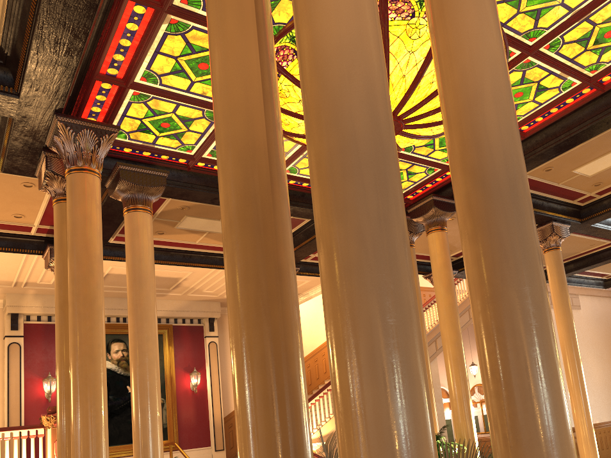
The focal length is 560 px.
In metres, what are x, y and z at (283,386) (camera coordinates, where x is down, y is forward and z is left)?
(0.71, 2.47, 0.09)

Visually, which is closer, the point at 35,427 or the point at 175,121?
the point at 175,121

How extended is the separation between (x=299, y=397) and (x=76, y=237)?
4.57m

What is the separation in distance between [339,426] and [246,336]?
0.84m

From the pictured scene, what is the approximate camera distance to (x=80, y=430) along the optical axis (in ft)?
18.3

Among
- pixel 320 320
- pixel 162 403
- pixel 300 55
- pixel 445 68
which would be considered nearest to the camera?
pixel 300 55

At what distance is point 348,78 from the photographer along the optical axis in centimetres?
218

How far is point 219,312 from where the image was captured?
16217 millimetres

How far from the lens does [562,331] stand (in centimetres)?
1070

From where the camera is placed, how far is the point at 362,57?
2226 millimetres

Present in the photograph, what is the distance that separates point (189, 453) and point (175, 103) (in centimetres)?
1074

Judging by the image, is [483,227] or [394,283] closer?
[394,283]

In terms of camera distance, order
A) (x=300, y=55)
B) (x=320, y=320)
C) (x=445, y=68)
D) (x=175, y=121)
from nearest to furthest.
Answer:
(x=300, y=55)
(x=445, y=68)
(x=175, y=121)
(x=320, y=320)

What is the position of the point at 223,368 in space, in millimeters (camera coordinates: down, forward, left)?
(4105, 16274, 2388)

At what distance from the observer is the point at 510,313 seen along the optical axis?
231 cm

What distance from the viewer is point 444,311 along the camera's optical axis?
9.00m

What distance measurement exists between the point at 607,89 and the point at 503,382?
6.48m

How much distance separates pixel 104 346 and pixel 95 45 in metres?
2.99

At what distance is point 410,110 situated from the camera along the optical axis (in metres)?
6.51

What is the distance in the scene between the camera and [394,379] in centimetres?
178

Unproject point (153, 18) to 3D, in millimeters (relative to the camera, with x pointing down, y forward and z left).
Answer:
(-1912, 5767, 1415)

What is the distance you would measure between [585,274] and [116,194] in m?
15.0

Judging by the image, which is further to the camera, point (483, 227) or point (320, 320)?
point (320, 320)
